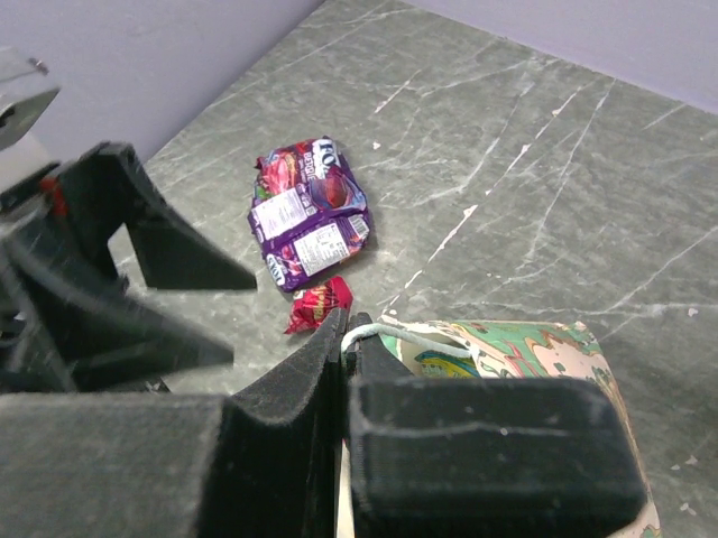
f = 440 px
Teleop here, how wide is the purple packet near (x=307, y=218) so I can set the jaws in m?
About 0.150 m

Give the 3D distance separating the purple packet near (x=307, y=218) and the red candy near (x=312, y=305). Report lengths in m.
About 0.121 m

